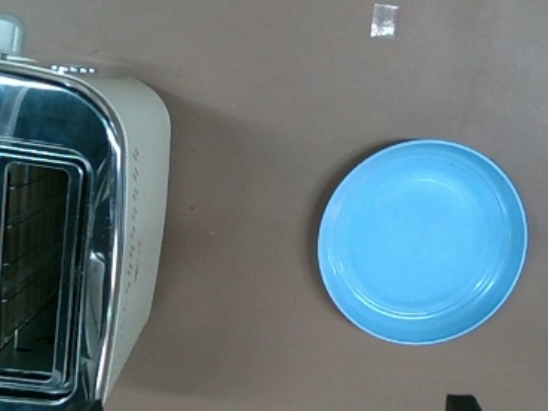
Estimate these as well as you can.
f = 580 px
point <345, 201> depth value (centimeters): 52.6
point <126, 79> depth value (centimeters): 47.9
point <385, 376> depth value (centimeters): 57.9
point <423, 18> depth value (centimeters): 50.5
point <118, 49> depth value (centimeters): 50.7
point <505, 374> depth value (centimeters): 58.2
